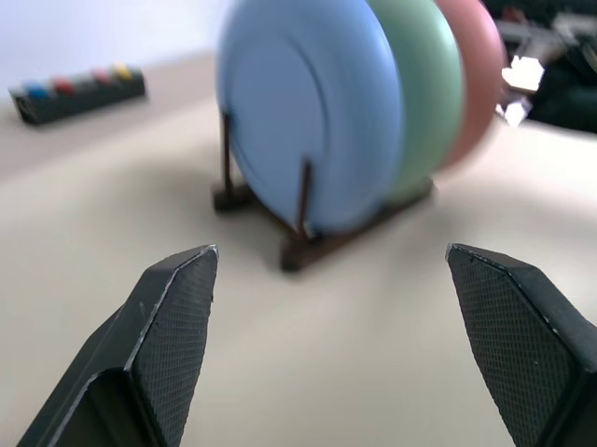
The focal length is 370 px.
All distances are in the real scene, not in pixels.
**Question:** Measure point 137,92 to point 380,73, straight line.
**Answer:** 49.6 cm

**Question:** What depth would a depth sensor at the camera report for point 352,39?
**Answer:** 20.8 cm

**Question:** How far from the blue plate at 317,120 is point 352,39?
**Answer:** 5.1 cm

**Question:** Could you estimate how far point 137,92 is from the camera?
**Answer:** 58.4 cm

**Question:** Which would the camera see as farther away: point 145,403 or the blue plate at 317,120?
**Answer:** the blue plate at 317,120

